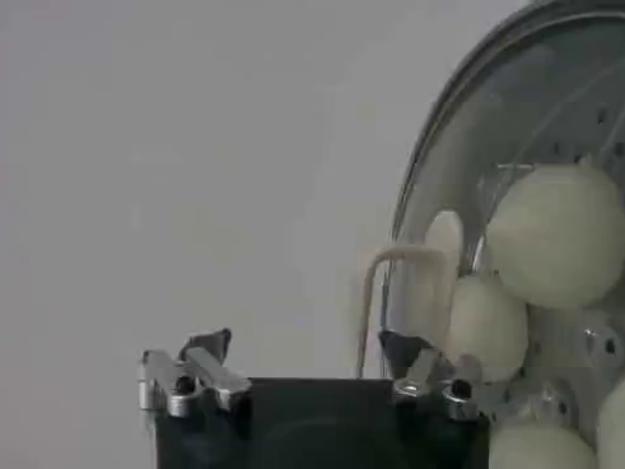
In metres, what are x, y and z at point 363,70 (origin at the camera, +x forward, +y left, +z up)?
(0.516, -0.061, 0.200)

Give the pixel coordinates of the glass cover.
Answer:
[428,166]

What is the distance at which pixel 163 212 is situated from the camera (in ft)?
1.63

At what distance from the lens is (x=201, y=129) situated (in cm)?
49.2

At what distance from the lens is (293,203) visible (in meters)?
0.52

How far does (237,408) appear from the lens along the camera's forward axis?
125 mm

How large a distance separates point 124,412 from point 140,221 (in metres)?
0.25

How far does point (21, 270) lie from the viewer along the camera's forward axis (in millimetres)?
475

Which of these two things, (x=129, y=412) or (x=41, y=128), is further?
(x=129, y=412)

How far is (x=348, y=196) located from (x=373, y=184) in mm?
36

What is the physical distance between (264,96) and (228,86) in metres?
0.04

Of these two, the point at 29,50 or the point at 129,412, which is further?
the point at 129,412

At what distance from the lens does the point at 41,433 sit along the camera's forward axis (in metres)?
0.50

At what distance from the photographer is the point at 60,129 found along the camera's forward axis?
464mm

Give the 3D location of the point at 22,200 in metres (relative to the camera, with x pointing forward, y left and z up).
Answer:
(0.465, 0.336, 0.039)

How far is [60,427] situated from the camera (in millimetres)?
507

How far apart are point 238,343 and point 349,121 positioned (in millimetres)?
311
